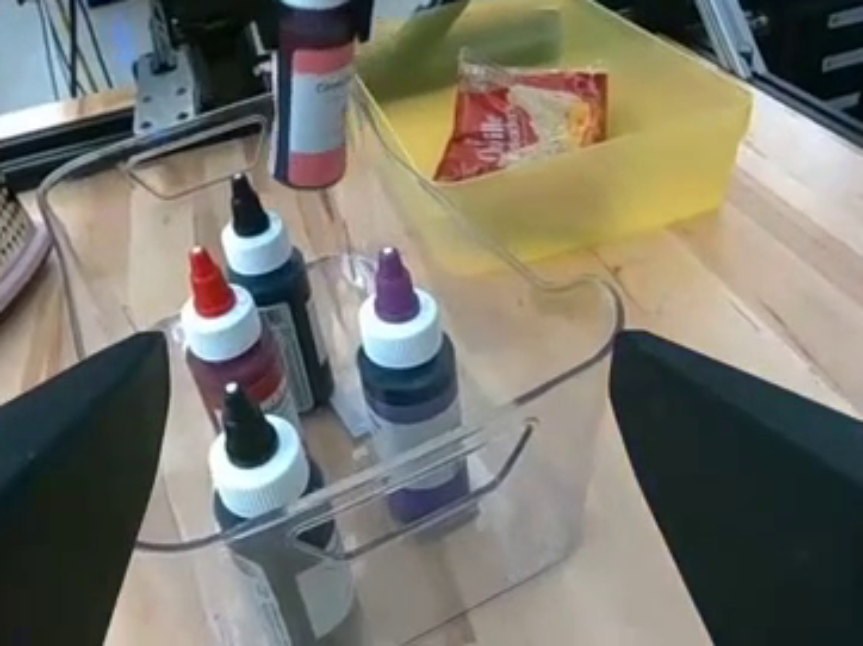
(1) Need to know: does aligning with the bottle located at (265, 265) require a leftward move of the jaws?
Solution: yes
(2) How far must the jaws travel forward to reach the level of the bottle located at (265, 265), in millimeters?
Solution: Approx. 194 millimeters.
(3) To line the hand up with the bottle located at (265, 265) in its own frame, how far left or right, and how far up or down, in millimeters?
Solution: Left by 35 millimeters and down by 68 millimeters.
